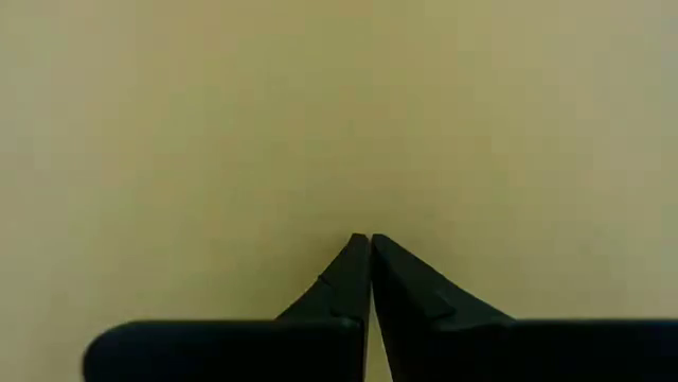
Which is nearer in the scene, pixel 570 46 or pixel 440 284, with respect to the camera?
pixel 440 284

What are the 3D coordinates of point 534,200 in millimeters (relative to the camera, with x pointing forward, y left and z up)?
(104, -59, -2)

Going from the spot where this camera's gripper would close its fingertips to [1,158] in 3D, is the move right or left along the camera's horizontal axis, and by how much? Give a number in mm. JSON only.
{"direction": "left", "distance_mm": 103}

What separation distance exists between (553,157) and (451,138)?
33 mm

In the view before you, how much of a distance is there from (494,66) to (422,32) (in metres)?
0.025

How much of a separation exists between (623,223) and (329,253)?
0.091 metres

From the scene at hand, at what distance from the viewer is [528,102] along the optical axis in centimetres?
10.7

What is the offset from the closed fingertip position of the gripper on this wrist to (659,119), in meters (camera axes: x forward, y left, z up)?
(0.000, -0.093, 0.043)

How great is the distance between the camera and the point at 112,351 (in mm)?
34

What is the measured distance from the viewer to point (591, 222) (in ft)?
0.343

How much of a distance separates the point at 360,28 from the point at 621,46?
8.7cm

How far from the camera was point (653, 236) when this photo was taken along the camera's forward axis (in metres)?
0.106

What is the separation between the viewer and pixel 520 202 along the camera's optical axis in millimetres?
103

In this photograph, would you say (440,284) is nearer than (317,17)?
Yes

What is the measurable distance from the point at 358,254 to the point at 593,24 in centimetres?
10.9

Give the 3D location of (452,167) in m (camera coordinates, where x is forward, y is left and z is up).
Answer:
(0.103, -0.033, 0.008)

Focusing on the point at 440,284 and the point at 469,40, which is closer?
the point at 440,284

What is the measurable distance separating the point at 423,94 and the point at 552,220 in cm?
5.5

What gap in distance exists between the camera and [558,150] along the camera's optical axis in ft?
0.348

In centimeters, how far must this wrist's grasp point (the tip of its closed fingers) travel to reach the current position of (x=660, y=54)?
11.6

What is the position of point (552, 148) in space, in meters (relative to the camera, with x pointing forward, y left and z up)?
(0.106, -0.066, 0.014)

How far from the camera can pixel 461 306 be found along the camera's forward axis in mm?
62

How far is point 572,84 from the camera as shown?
0.109 m

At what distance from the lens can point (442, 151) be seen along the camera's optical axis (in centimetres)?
10.3
